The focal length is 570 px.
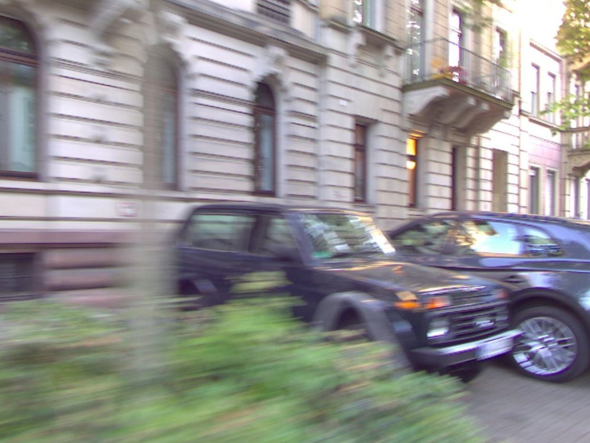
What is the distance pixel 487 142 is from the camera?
18.2 m

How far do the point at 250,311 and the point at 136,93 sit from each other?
11.2ft

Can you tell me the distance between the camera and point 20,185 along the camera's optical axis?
737 centimetres

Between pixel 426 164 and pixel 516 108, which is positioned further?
pixel 516 108

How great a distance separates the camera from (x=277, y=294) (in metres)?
5.30

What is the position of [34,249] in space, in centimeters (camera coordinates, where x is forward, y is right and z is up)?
(752, -361, -37)

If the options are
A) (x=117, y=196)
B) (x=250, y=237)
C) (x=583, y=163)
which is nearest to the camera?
(x=250, y=237)

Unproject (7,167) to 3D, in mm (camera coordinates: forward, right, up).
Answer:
(7891, -4197, 763)

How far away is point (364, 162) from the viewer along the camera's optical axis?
1393 cm

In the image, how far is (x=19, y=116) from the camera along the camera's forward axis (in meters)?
8.04

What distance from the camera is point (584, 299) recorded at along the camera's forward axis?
19.3ft

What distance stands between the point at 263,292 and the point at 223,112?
5.47 m

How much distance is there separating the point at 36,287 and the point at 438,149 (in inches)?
454

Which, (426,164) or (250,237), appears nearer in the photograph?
(250,237)

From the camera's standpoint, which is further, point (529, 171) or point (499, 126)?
point (529, 171)

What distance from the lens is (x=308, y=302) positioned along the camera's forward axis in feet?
16.5

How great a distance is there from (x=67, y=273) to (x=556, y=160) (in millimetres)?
20192

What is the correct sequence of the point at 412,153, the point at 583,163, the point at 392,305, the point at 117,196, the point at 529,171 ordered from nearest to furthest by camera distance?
the point at 392,305, the point at 117,196, the point at 412,153, the point at 529,171, the point at 583,163

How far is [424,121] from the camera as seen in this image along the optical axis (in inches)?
612

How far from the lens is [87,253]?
7.99m

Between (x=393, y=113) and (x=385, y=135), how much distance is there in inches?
24.2

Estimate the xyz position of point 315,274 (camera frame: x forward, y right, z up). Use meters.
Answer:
(5.02, 0.16, -0.44)

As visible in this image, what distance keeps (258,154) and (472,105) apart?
6.97m
